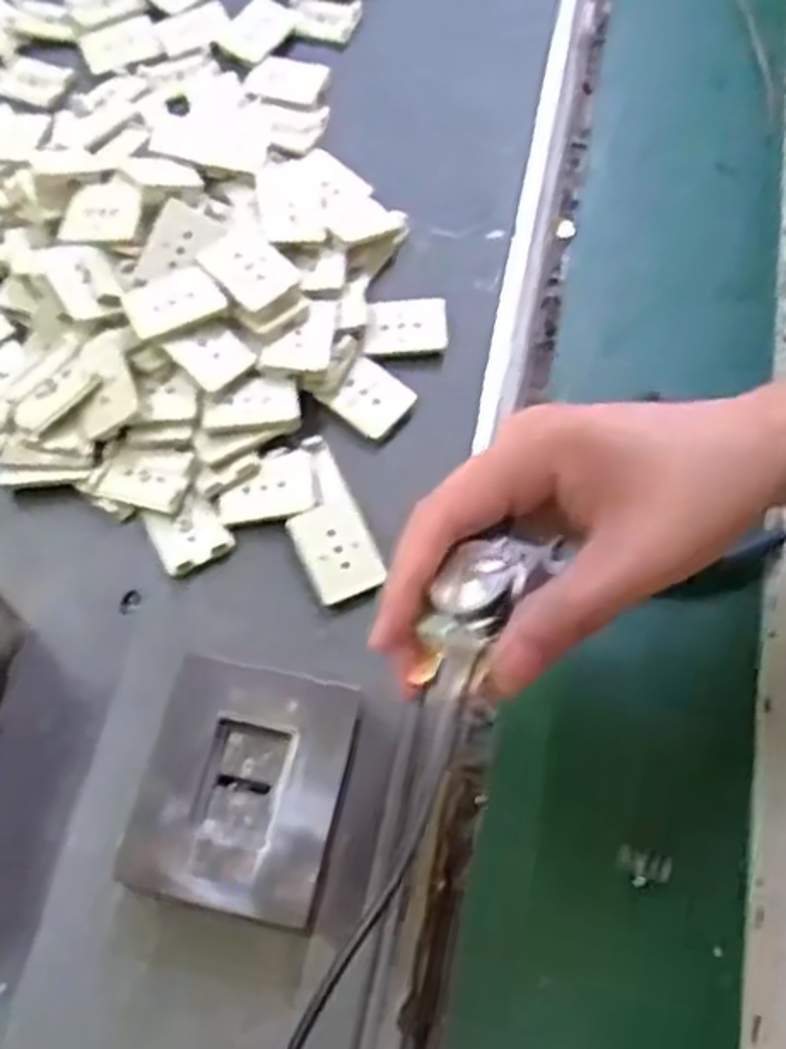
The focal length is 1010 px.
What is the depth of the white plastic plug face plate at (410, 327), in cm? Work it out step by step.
Endpoints: (364, 331), (448, 326)
Physical size ≈ 3.7 cm
Size in pixels = √((448 − 364)² + (331 − 326)²) = 84 px
Depth = focal length × physical size / size in pixels = 1010 × 3.7 / 84 = 44.5 cm
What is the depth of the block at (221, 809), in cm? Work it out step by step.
Endpoints: (270, 668), (209, 909)
Physical size ≈ 8.6 cm
Size in pixels = √((270 − 209)² + (909 − 668)²) = 249 px
Depth = focal length × physical size / size in pixels = 1010 × 8.6 / 249 = 34.9 cm
